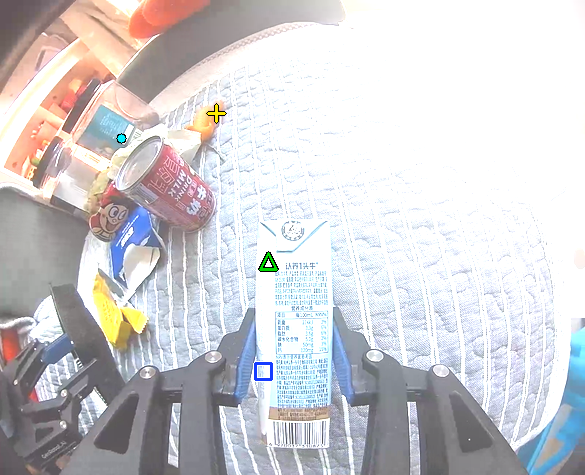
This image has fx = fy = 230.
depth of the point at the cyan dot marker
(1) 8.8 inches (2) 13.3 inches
(1) 8.8 inches
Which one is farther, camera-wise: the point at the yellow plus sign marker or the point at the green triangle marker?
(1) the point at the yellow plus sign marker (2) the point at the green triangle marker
(1) the point at the yellow plus sign marker
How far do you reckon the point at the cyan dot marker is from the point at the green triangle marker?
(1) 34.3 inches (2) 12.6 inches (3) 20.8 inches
(2) 12.6 inches
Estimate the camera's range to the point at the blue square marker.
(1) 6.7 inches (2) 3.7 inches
(2) 3.7 inches
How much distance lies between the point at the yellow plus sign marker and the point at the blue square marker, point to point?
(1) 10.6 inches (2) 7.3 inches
(1) 10.6 inches
